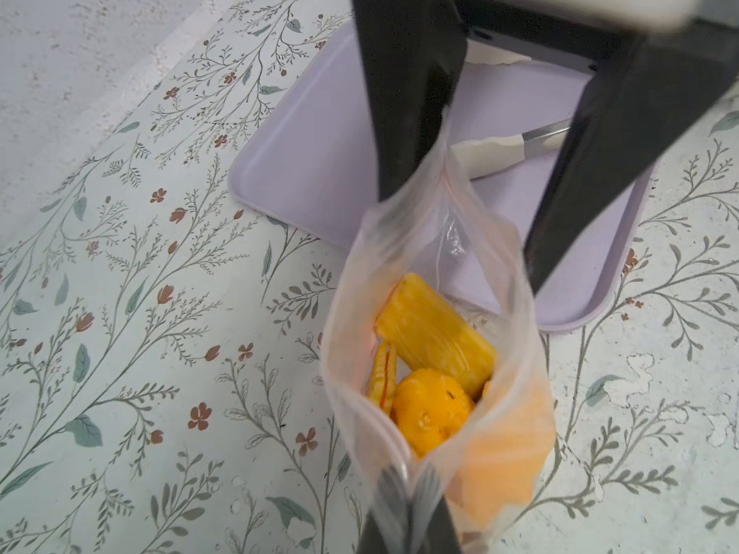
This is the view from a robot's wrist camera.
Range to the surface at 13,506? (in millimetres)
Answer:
It's 300 mm away.
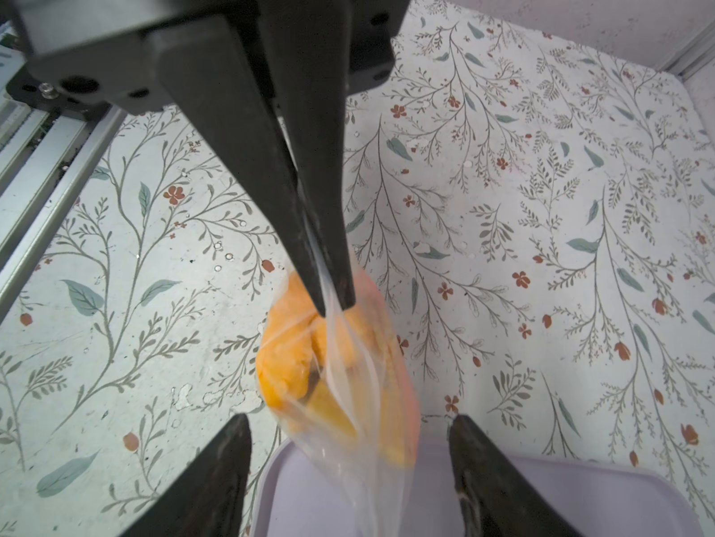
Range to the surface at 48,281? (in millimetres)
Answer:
It's 203 mm away.
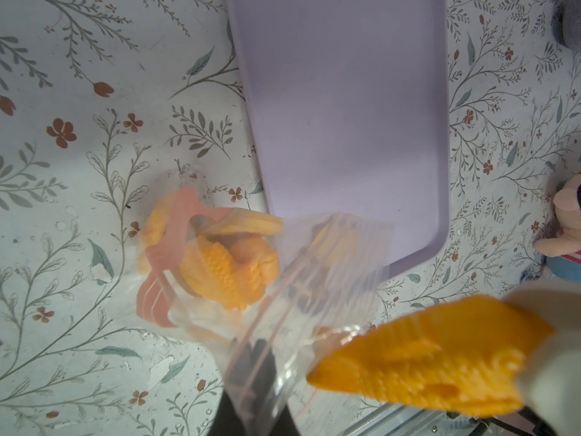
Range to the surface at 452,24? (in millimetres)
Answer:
It's 277 mm away.
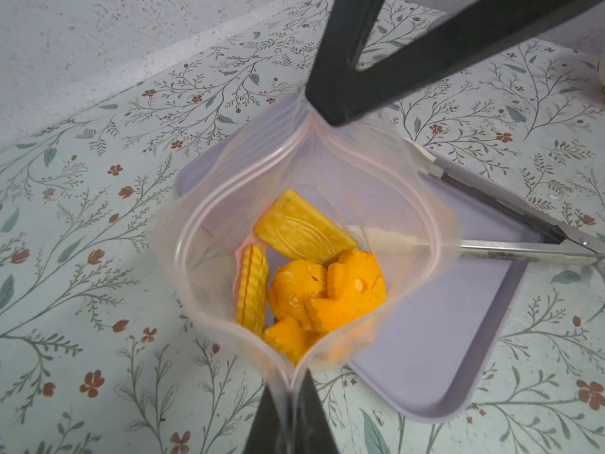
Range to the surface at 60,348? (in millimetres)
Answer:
It's 209 mm away.
